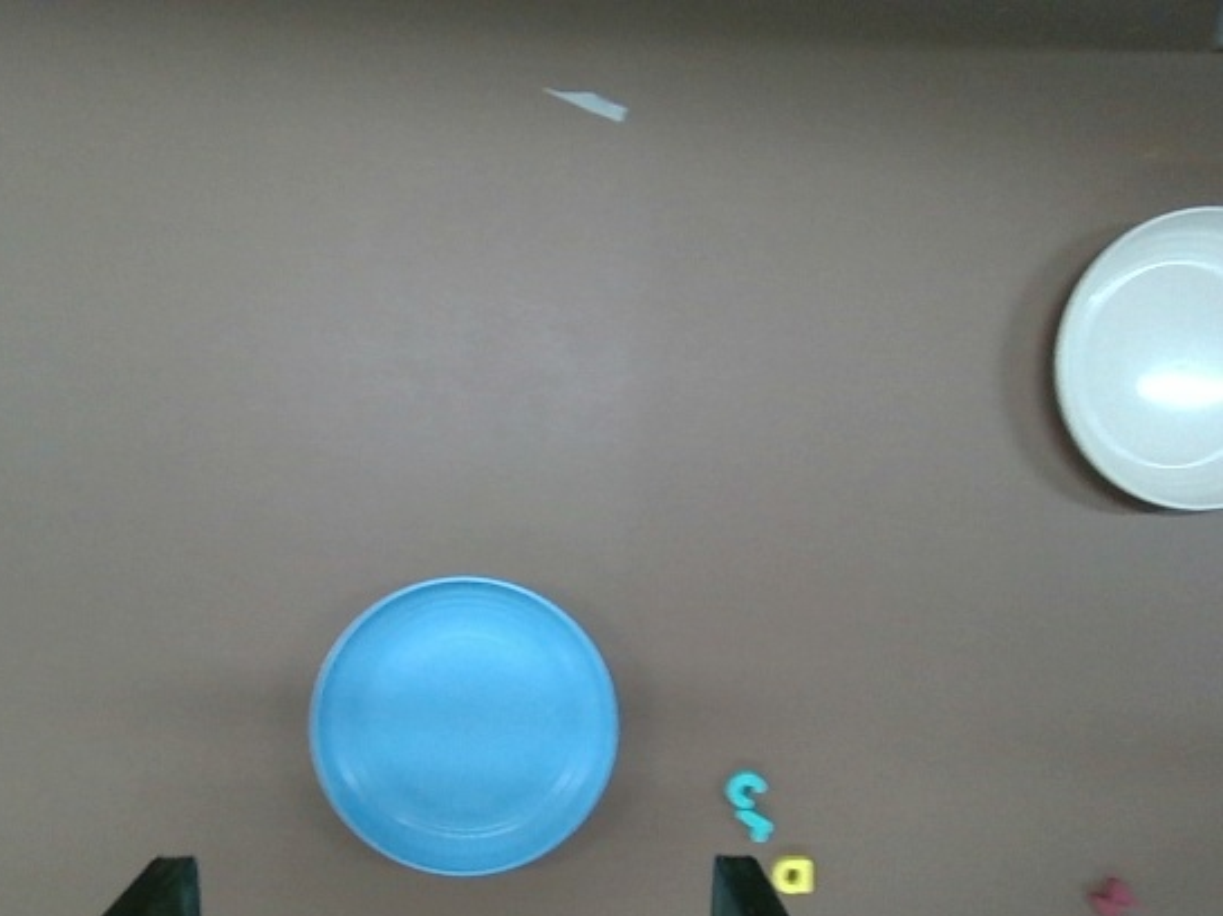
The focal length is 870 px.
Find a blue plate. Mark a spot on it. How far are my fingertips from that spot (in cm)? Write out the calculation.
Where the fingertips would meet: at (458, 875), depth ≈ 16.4 cm
Blue plate: at (464, 699), depth ≈ 58.7 cm
Ahead = object depth - fingertip depth = 58.7 - 16.4 = 42.3 cm
Right of the fingertips ≈ -2.2 cm
Down from the fingertips ≈ 4.1 cm
Total distance = sqrt(ahead^2 + right^2 + down^2) = sqrt(42.3^2 + (-2.2)^2 + 4.1^2) = 42.6 cm
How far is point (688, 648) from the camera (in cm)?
59.4
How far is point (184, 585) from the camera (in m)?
0.582
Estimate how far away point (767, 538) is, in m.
0.590
